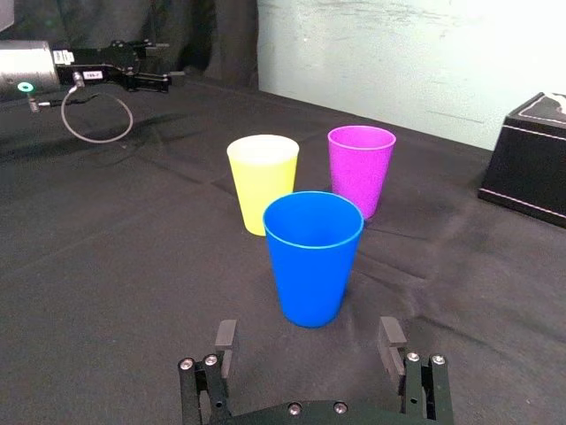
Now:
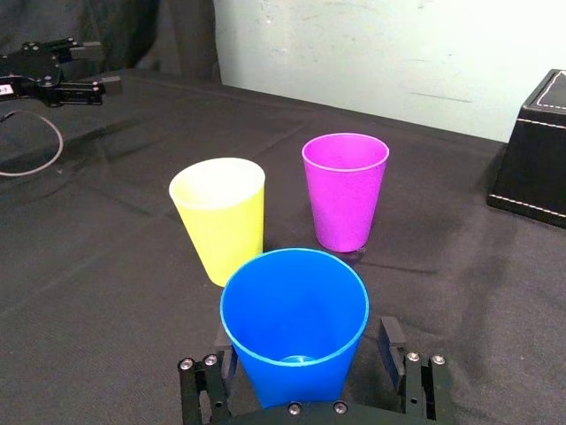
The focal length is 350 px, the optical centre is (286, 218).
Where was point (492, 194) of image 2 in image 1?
[481, 188]
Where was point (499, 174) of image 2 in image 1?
[487, 172]
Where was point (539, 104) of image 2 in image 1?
[520, 114]
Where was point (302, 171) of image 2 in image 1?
[325, 161]
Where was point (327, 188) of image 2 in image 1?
[345, 162]
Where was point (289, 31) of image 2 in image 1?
[323, 49]
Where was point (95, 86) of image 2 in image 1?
[165, 77]
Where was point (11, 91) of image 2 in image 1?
[101, 77]
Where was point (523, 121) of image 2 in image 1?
[507, 127]
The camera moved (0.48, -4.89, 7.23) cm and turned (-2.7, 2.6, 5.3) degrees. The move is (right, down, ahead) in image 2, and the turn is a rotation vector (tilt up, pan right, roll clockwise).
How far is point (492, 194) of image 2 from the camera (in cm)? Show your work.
Match in image 1: (481, 188)
Lens distortion: small
Corrected for the turn = (481, 188) rotated by (2.7, -2.6, -5.3) degrees = (458, 155)
Parallax in y = 155 - 194 = -39 px
Pixels from centre = 155 - 218 = -63 px
Depth = (focal length · move down - pixels from centre · move ahead) / parallax = (350 · (-4.89) - (-63) · 7.23) / (-39) = (-1711.5 - (-455.49)) / (-39) = -1256.01 / (-39) = 32.2 cm
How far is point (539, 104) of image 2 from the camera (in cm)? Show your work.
Match in image 1: (520, 114)
Lens distortion: small
Corrected for the turn = (520, 114) rotated by (2.7, -2.6, -5.3) degrees = (490, 79)
Parallax in x = 490 - 539 = -49 px
Pixels from centre = 490 - 286 = 204 px
Depth = (focal length · move right - pixels from centre · move ahead) / parallax = (350 · 0.48 - 204 · 7.23) / (-49) = (168 - 1474.92) / (-49) = -1306.92 / (-49) = 26.7 cm
